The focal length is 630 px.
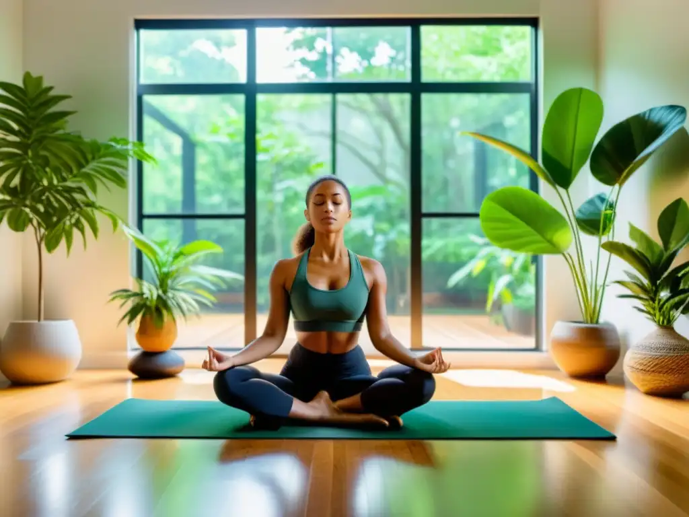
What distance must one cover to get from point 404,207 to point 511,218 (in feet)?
3.21

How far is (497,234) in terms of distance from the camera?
12.8 ft

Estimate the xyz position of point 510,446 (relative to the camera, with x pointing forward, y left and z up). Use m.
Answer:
(2.31, -0.61, -0.69)

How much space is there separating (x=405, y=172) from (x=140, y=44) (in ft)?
7.01

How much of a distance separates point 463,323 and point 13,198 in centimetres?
308

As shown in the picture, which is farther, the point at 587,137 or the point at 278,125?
the point at 278,125

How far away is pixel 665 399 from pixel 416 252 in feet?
6.19

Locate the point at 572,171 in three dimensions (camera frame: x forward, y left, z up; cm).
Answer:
(394, -142, 54)

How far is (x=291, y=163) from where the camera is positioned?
4648 mm

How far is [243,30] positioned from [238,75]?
12.8 inches

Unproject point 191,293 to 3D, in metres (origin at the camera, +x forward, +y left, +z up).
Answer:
(4.63, 1.12, -0.25)

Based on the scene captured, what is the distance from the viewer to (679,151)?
3.57 metres

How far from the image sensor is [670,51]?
3.62 m

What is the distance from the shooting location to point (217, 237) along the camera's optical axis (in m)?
4.63

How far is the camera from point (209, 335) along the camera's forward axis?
4.70 meters

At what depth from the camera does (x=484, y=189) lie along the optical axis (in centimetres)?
459

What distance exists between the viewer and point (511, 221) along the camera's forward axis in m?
3.85

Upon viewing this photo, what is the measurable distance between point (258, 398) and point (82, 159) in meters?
2.23

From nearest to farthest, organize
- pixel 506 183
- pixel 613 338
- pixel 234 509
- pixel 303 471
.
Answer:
pixel 234 509 → pixel 303 471 → pixel 613 338 → pixel 506 183

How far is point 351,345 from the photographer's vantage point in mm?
2674

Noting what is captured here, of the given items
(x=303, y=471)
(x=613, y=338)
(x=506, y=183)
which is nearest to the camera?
(x=303, y=471)

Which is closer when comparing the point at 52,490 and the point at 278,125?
the point at 52,490
